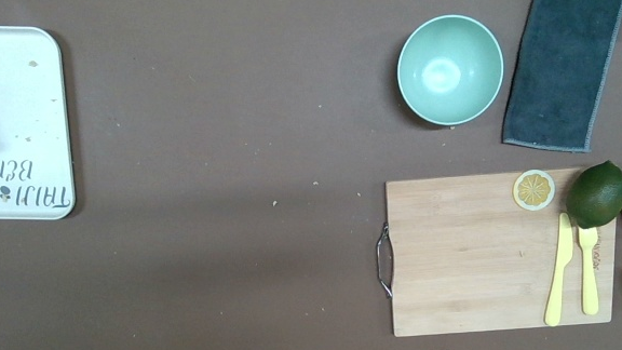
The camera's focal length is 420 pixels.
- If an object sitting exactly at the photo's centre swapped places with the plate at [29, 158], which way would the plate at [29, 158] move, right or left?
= right
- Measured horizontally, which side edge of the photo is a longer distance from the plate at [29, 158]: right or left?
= right
